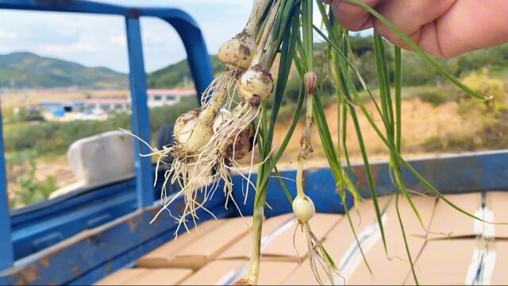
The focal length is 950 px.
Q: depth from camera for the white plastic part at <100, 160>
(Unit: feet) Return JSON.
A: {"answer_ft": 11.8}
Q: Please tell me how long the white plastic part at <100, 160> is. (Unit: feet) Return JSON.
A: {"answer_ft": 1.2}
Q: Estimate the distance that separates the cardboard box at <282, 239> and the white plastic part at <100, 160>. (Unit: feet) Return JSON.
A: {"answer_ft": 3.0}
